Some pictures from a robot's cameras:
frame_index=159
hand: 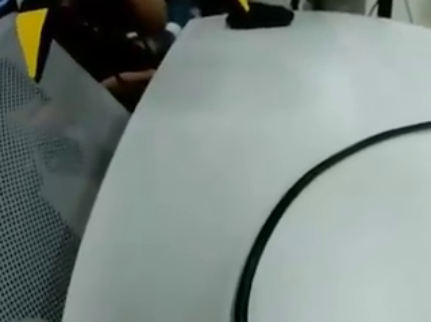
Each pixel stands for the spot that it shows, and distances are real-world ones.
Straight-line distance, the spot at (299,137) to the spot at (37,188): 209 mm.
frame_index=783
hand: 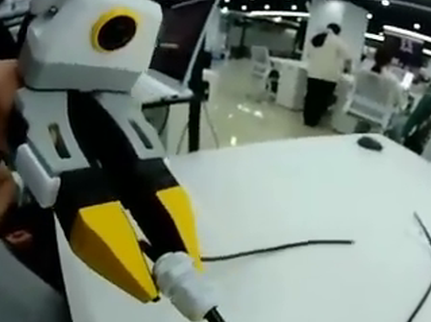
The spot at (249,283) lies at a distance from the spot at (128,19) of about 325 mm.
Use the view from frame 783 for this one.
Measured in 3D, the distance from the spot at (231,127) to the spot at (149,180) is 3227 mm.
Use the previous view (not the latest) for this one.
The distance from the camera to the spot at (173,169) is 207 mm.
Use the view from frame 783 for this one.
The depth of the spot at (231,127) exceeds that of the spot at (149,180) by 3194 mm.
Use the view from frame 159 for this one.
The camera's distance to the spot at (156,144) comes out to 231 mm.
